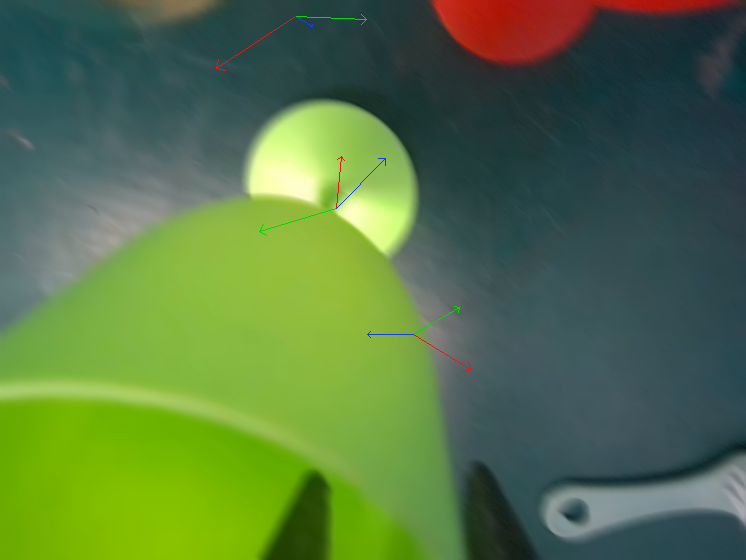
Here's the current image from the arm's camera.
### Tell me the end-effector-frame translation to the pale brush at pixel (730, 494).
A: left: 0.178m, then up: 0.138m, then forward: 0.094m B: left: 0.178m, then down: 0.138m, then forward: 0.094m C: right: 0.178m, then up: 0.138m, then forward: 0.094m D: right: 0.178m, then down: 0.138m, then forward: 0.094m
D: right: 0.178m, then down: 0.138m, then forward: 0.094m

